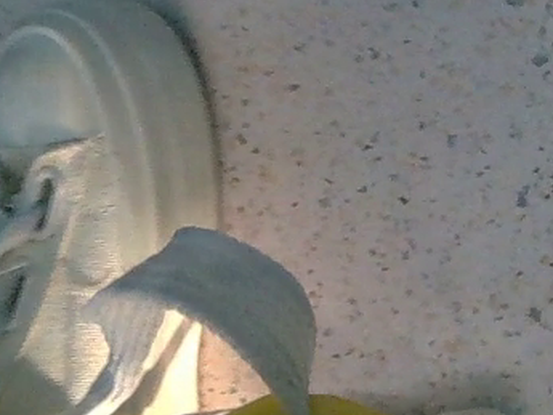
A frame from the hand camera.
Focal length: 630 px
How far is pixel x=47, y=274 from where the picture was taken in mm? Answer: 205 mm
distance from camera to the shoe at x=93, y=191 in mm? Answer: 201 mm
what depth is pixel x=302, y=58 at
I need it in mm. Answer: 204 mm
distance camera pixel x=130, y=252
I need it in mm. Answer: 204 mm
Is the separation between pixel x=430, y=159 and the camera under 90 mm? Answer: no
